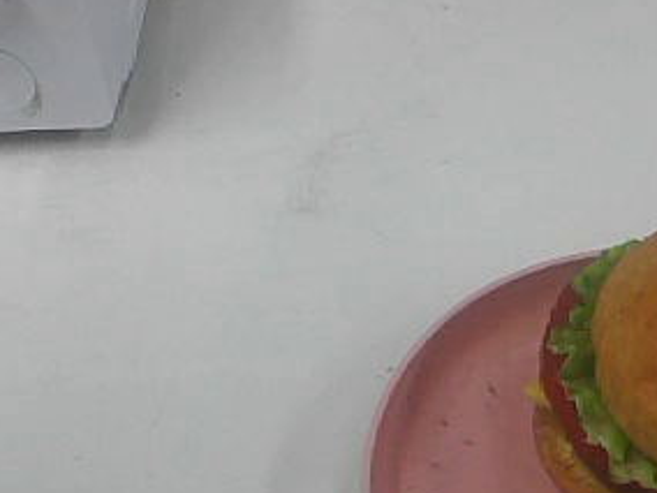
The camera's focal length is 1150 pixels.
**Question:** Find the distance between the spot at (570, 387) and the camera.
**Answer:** 35.7 centimeters

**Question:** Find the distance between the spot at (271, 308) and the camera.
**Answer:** 47.1 centimeters

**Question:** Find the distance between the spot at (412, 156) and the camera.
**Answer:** 52.7 centimeters

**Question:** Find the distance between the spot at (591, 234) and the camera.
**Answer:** 48.5 centimeters

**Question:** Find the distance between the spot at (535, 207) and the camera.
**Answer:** 49.9 centimeters

